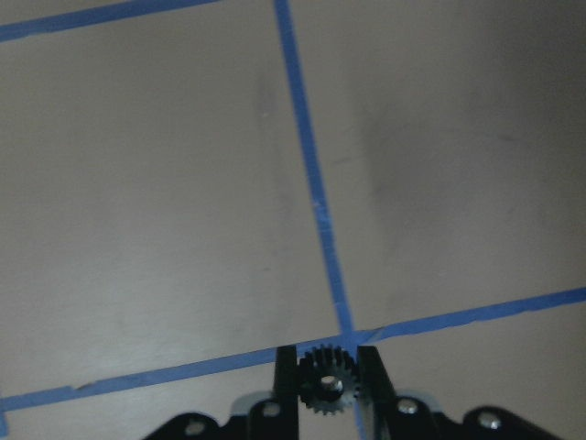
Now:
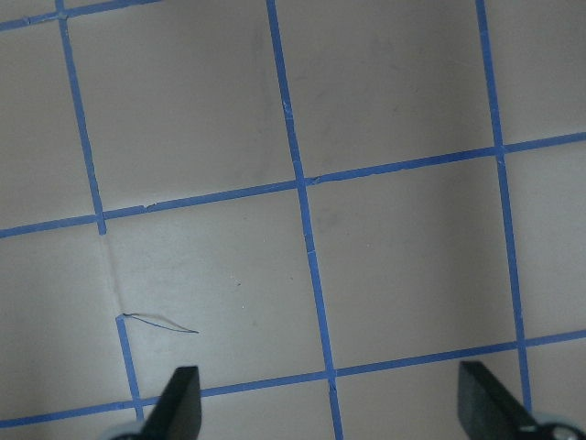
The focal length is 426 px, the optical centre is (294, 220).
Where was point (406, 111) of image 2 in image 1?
[531, 211]
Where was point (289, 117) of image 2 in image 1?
[326, 228]
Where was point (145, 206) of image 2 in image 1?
[74, 387]
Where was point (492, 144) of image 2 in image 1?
out of view
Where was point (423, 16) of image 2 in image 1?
[557, 46]
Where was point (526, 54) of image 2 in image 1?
out of view
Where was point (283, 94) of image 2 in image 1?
[314, 189]
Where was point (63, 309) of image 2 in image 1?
out of view
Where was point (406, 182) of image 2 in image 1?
[531, 333]
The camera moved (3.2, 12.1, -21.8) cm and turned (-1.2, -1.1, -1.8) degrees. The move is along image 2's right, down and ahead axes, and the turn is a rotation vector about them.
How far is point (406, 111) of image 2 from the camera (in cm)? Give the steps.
Match in image 1: (531, 211)
Lens distortion: small
Corrected for the turn = (531, 211) rotated by (1.2, 1.1, 1.8) degrees = (542, 210)
Parallax in x = 542 - 406 = 136 px
Pixels from centre = 542 - 294 = 248 px
Depth = (focal length × move right - pixels from centre × move ahead) / parallax = (426 × 3.2 - 248 × (-21.8)) / 136 = (1363.2 - (-5406.4)) / 136 = 6769.6 / 136 = 49.8 cm
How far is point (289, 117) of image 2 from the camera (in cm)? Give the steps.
Match in image 1: (326, 228)
Lens distortion: small
Corrected for the turn = (326, 228) rotated by (1.2, 1.1, 1.8) degrees = (334, 220)
Parallax in y = 220 - 117 = 103 px
Pixels from centre = 220 - 220 = 0 px
Depth = (focal length × move down - pixels from centre × move ahead) / parallax = (426 × 12.1 - 0 × (-21.8)) / 103 = (5154.6 - 0) / 103 = 5154.6 / 103 = 50.0 cm
